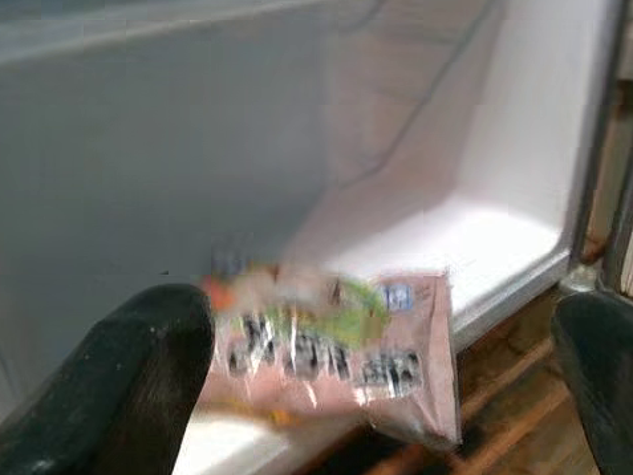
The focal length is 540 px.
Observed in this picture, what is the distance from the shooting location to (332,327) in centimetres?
27.2

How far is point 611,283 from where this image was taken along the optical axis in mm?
367

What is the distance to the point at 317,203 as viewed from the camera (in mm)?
452

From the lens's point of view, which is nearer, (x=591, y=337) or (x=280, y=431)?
(x=591, y=337)

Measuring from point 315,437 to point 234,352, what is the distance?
0.057 meters

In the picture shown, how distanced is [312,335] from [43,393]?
0.206 m

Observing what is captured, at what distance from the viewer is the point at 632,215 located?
33.6cm

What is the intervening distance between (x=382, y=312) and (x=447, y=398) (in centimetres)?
6.1

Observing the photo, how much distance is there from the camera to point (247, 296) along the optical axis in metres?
0.294

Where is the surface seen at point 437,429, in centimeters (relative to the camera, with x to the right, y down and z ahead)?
(5.5, 8.7, 23.8)

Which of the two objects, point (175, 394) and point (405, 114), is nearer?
point (175, 394)

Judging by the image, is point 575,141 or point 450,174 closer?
point 575,141

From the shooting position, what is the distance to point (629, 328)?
0.252ft

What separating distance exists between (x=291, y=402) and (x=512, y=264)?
0.621 ft

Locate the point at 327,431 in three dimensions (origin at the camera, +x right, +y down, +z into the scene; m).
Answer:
(0.005, 0.095, 0.258)

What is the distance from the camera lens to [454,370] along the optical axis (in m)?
0.264

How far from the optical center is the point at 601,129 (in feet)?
1.084
